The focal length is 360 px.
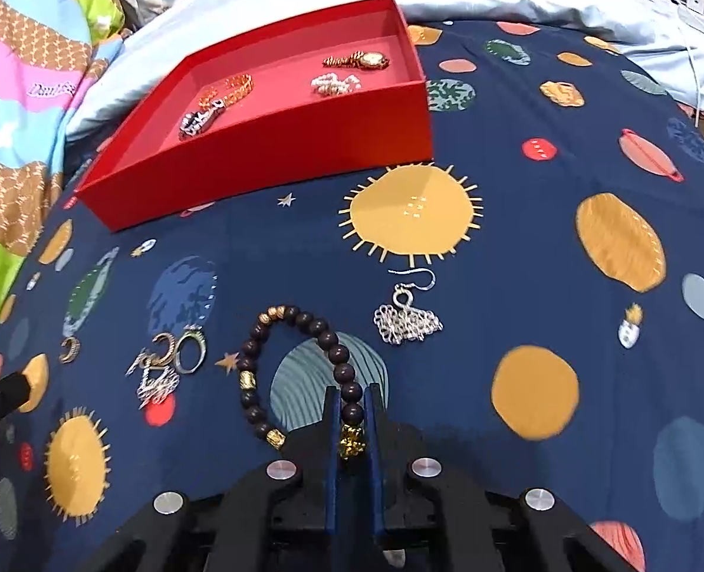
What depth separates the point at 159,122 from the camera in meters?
0.295

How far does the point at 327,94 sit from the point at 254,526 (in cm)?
28.0

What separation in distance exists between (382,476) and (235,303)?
0.402ft

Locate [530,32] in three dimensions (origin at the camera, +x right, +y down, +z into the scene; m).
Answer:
(0.186, -0.273, 0.283)

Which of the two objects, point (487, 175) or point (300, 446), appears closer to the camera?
point (300, 446)

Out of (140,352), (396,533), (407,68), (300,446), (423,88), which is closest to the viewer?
(396,533)

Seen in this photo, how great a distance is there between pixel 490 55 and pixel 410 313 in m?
0.261

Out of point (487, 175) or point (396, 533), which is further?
point (487, 175)

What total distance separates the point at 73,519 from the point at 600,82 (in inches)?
18.97

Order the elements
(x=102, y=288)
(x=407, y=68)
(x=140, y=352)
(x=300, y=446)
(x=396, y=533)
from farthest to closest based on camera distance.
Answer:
(x=407, y=68), (x=102, y=288), (x=140, y=352), (x=300, y=446), (x=396, y=533)

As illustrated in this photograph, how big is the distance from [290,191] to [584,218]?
16.1 centimetres

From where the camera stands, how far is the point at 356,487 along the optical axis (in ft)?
0.384

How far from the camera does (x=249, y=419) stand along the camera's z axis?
5.42 inches

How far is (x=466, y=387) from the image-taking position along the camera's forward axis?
0.418ft

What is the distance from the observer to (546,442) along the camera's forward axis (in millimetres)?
108

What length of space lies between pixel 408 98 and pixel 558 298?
11.4cm

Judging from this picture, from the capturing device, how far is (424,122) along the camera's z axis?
17.0 cm

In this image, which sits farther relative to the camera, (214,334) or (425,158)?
(425,158)

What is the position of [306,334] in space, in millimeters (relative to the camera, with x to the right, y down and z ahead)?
(-20, 21, 156)

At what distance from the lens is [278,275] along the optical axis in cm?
17.7

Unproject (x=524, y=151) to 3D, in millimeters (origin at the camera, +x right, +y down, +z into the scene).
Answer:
(99, -79, 185)

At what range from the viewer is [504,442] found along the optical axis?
0.113m

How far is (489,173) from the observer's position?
0.594ft
